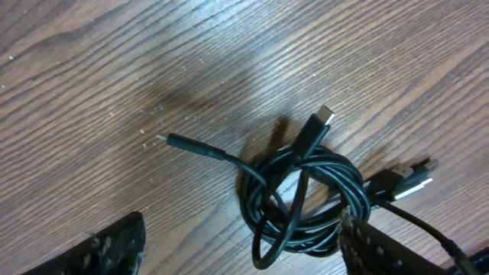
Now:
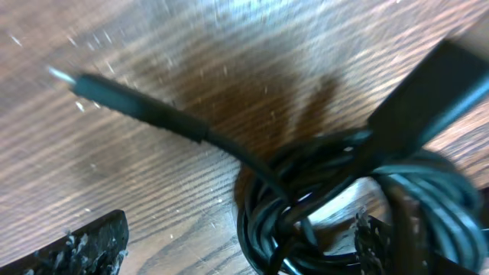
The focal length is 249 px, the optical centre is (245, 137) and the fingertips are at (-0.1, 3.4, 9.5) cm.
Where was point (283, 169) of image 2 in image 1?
[262, 170]
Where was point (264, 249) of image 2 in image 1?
[256, 216]
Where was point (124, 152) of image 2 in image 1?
[169, 169]
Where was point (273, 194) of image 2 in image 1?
[258, 183]
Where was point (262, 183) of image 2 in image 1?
[252, 180]
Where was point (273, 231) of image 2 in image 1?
[260, 205]
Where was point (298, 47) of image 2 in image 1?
[264, 103]
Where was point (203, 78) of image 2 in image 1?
[214, 124]
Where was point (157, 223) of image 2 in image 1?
[189, 212]
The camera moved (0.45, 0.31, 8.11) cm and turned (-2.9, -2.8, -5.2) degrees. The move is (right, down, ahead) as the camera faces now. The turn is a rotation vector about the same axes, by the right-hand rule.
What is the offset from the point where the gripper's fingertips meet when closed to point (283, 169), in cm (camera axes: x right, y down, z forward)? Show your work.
In image 1: (262, 170)
Lens distortion: small
Corrected for the turn = (262, 170) rotated by (2.9, 2.8, 5.2) degrees = (272, 159)
Disparity in x = 272 − 283 = -11 px
Pixels from centre = 272 − 245 = 27 px
Depth = (focal length × move right − pixels from centre × move ahead) ÷ disparity = (249 × 0.45 − 27 × 8.11) ÷ (-11) = (112.05 − 218.97) ÷ (-11) = -106.92 ÷ (-11) = 9.7 cm
Right of the camera = (x − centre x) × depth ÷ focal length = (283 − 245) × 9.7 ÷ 249 = 1.5 cm
Down from the camera = (y − centre y) × depth ÷ focal length = (169 − 137) × 9.7 ÷ 249 = 1.2 cm
From the fingertips = (right, down, depth) − fingertips = (1.5, 1.2, 9.7) − (-0.1, 3.4, 9.5) = (1.6, -2.2, 0.2) cm
Between the fingers? no
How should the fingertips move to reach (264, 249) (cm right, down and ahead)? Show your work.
In image 1: (256, 216)
Lens distortion: small
Corrected for the turn = (256, 216) rotated by (2.9, 2.8, 5.2) degrees = (261, 204)
Disparity in y = 204 − 249 = -45 px
Pixels from centre = 204 − 137 = 67 px
Depth = (focal length × move down − pixels from centre × move ahead) ÷ disparity = (249 × 0.31 − 67 × 8.11) ÷ (-45) = (77.19 − 543.37) ÷ (-45) = -466.18 ÷ (-45) = 10.4 cm
Right of the camera = (x − centre x) × depth ÷ focal length = (264 − 245) × 10.4 ÷ 249 = 0.8 cm
Down from the camera = (y − centre y) × depth ÷ focal length = (249 − 137) × 10.4 ÷ 249 = 4.7 cm
From the fingertips = (right, down, depth) − fingertips = (0.8, 4.7, 10.4) − (-0.1, 3.4, 9.5) = (0.9, 1.3, 0.9) cm
Between the fingers? maybe
